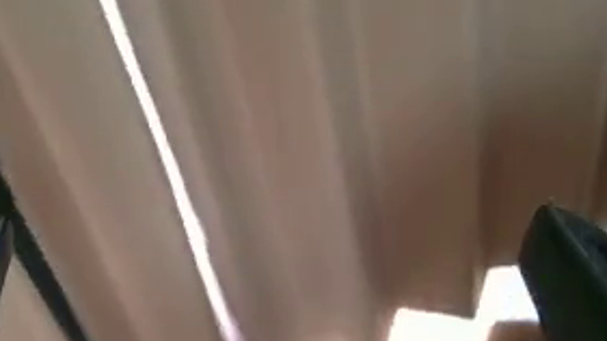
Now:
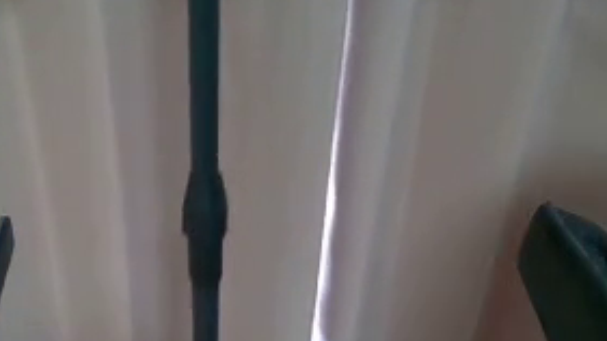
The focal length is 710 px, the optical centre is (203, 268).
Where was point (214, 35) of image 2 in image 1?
out of view
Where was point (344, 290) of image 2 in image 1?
[201, 182]
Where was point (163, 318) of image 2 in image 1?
[49, 251]
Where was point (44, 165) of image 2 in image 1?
out of view
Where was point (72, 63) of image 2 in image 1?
out of view
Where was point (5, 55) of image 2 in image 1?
out of view
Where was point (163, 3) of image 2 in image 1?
out of view
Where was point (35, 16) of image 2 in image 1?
out of view
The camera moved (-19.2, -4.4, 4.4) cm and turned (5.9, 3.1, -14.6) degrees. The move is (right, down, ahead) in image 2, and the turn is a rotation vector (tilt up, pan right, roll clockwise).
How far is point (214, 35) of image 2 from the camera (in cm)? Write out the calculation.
Match in image 1: out of view, so can't triangulate
Depth ≈ 42.3 cm
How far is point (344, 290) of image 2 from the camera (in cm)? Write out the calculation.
Match in image 1: (201, 182)
Lens distortion: small
Corrected for the turn = (201, 182) rotated by (-5.9, -3.1, 14.6) degrees = (175, 252)
Parallax in x = 175 - 344 = -169 px
Pixels from centre = 175 - 203 = -28 px
Depth = (focal length × move right - pixels from centre × move ahead) / parallax = (710 × (-19.2) - (-28) × 4.4) / (-169) = (-13632 - (-123.2)) / (-169) = -13508.8 / (-169) = 79.9 cm
